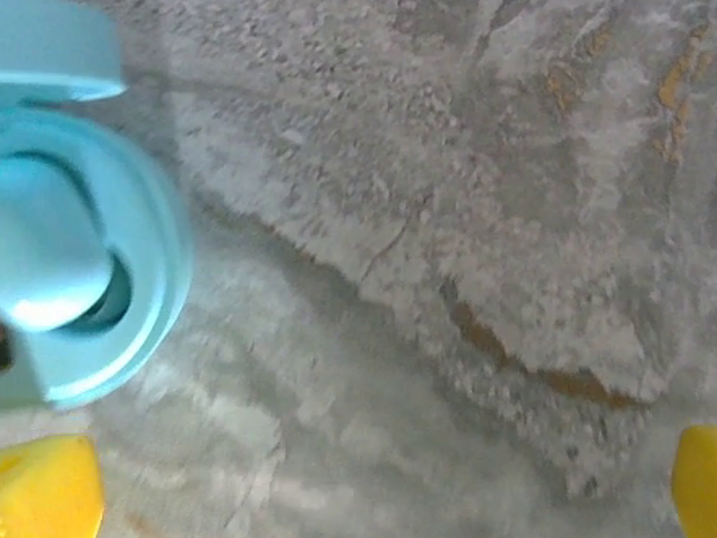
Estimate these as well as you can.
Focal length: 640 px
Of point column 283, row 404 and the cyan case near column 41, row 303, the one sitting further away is point column 283, row 404.
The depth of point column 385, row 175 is 0.097 metres.
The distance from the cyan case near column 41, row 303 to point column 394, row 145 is 0.053 metres.
